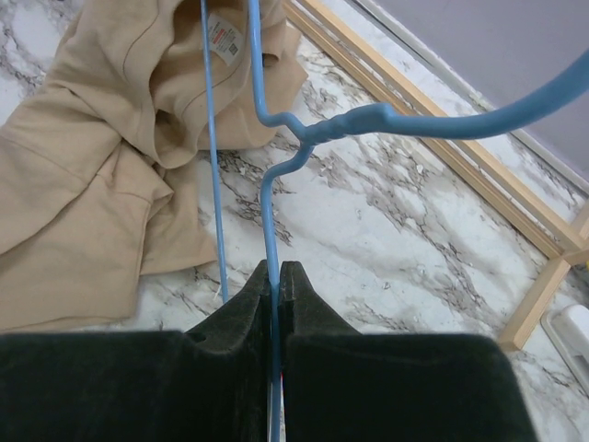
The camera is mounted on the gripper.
Give me the range from the camera to the spot at pixel (103, 152). Measure in inches.
11.9 in

Is the spot at pixel (313, 93) farther from the camera than the spot at pixel (33, 157), or is it the other way around?
the spot at pixel (313, 93)

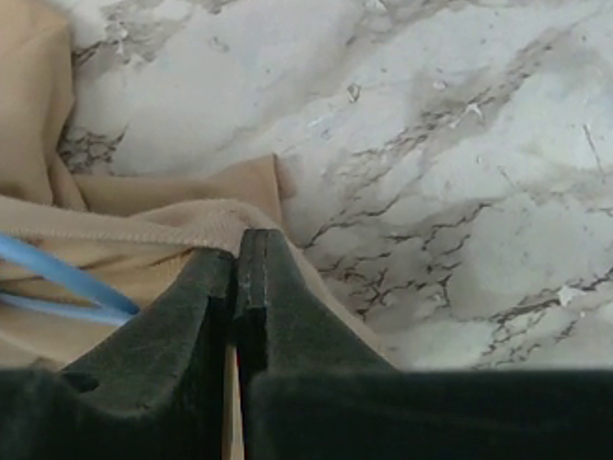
Give me the range from the camera to the spot at pixel (218, 94). Measure in inches.
15.0 in

Is the spot at pixel (183, 311) farther from the camera than the spot at pixel (300, 81), or is it the other way around?
the spot at pixel (300, 81)

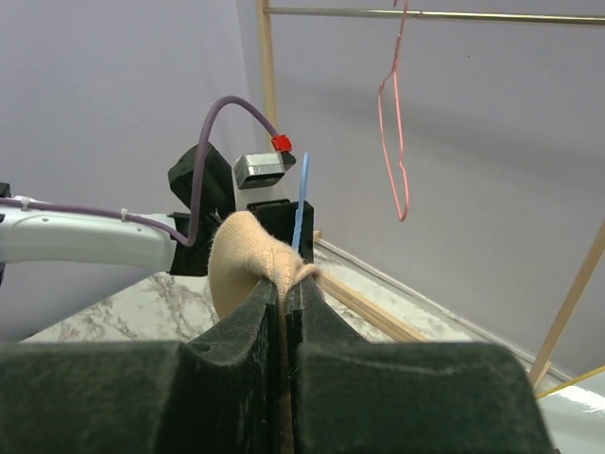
Give me the range from the camera to the spot at pixel (371, 272). Measure in inches.
36.0 in

Is the spot at pixel (89, 367) farther from the camera than the spot at pixel (105, 133), or is it the other way around?
the spot at pixel (105, 133)

